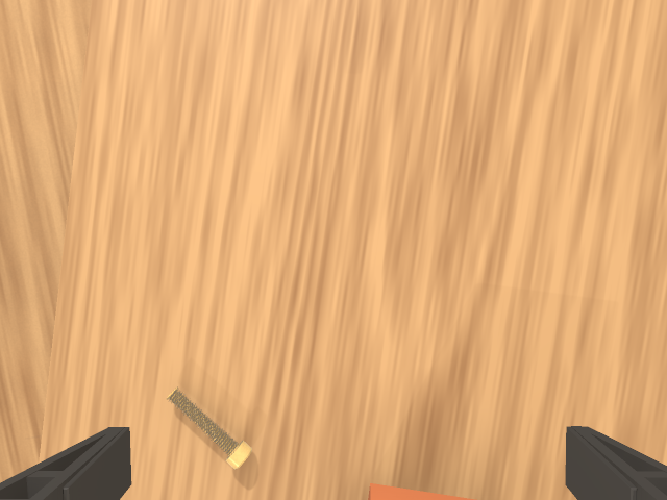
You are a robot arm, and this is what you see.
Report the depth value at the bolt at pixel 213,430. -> About 8.0 in.
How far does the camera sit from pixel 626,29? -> About 7.6 in.
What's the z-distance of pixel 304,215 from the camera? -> About 8.0 in.
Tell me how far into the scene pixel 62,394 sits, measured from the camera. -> About 8.4 in.
